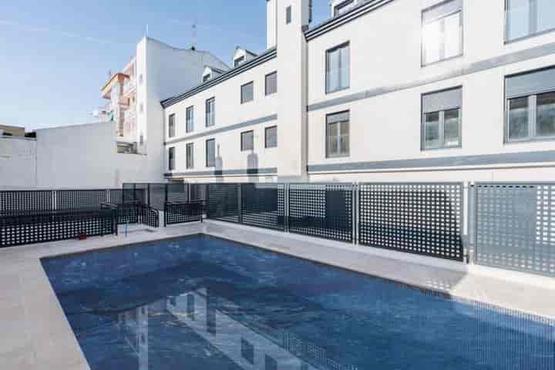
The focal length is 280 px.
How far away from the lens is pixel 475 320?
3.94 meters

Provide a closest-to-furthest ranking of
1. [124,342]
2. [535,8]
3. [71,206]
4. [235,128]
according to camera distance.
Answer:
[124,342] → [535,8] → [71,206] → [235,128]

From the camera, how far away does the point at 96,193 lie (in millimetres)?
12297

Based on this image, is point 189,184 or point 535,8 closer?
point 535,8

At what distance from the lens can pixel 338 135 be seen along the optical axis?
1123 cm

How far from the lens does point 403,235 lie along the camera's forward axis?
6691 millimetres

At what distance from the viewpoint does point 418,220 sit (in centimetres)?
645

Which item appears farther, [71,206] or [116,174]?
[116,174]

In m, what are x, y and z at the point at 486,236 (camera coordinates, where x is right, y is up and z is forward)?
(4.08, -1.00, 5.52)

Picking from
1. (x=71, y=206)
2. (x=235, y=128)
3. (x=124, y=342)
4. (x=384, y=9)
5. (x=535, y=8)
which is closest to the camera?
(x=124, y=342)

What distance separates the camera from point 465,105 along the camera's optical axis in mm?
8078

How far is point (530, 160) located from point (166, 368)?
8871 mm

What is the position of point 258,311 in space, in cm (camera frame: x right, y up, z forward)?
(-30, -204, 454)

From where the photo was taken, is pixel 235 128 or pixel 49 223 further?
pixel 235 128

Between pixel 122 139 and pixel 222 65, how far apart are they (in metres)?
10.4

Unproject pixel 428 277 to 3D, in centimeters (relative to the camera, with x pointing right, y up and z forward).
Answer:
(281, -173, 526)

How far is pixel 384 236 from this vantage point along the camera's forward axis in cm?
707

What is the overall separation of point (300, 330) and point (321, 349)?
1.69 ft

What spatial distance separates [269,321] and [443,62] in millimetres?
8831

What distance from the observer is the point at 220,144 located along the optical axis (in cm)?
1677

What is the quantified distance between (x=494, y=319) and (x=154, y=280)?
5971 mm

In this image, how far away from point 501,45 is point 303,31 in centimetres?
712

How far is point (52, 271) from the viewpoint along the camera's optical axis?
6.11m
